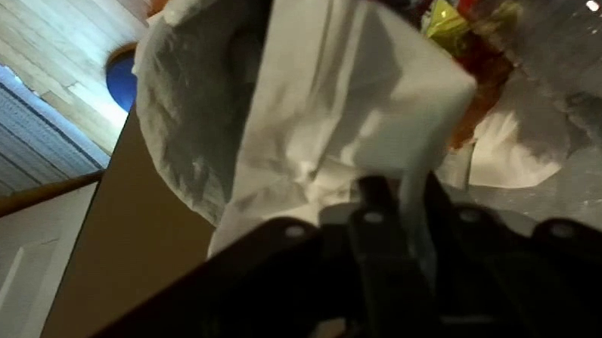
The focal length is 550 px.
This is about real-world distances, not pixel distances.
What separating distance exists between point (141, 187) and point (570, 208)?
2.662ft

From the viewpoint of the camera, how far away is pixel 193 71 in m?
0.25

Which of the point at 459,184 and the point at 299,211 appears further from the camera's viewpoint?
the point at 459,184

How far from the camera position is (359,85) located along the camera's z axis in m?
0.15

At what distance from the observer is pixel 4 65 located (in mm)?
1752

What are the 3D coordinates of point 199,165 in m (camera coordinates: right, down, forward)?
(-0.055, -0.002, 0.300)

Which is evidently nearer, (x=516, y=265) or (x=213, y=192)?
(x=516, y=265)

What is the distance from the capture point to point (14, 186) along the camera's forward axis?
238.1 centimetres

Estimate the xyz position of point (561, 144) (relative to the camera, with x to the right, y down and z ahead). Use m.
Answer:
(0.154, -0.015, 0.333)

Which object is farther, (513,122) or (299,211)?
(513,122)

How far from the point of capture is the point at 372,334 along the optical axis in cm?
8.6

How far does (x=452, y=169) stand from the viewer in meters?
0.39

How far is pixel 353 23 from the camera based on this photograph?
142 mm

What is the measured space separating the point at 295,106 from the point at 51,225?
2364 millimetres

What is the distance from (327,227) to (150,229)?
2.701 feet

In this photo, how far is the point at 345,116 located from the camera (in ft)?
0.50

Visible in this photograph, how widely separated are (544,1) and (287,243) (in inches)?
7.50

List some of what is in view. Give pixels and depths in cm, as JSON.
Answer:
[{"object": "crumpled white tissue", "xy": [327, 91], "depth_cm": 15.0}]
